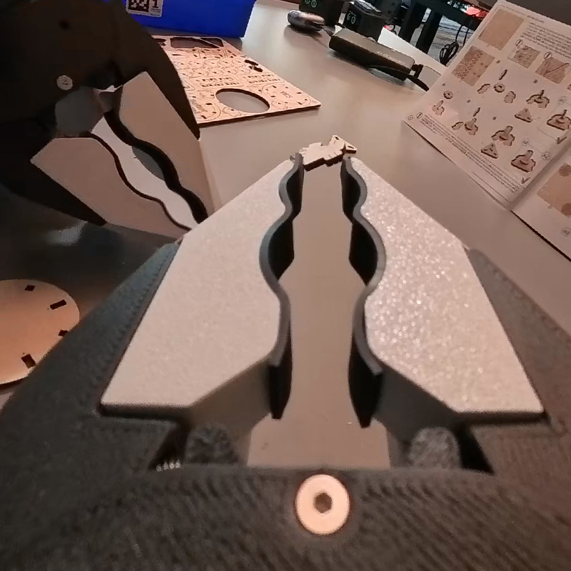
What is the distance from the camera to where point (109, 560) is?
54 millimetres

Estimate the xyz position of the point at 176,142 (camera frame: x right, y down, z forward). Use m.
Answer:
(-0.052, -0.073, 0.213)

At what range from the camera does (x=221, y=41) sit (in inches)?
20.19

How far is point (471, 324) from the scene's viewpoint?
0.252ft

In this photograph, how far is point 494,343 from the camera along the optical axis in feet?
0.242

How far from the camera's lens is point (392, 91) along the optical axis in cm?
56.0

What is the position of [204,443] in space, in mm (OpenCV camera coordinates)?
(-10, 19, 65)

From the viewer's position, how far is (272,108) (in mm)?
412

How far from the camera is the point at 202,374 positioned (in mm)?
74

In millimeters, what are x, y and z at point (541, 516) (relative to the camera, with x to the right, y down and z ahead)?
(29, 24, 53)

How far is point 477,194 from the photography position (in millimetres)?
407

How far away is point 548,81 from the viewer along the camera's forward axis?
373 mm
